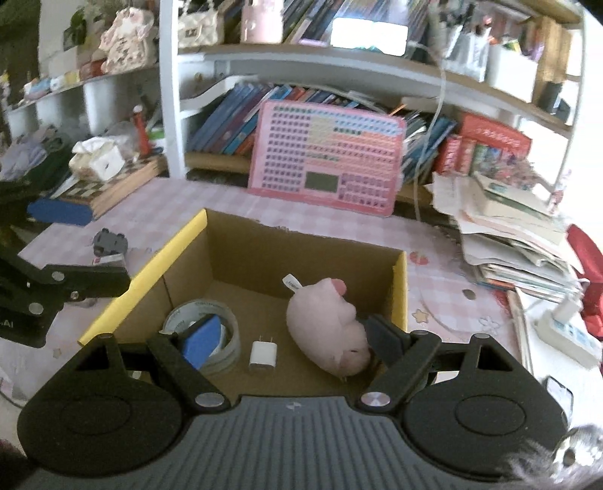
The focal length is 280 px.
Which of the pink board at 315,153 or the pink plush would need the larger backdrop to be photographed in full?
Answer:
The pink board
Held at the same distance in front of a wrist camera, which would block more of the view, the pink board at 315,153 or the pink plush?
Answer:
The pink board
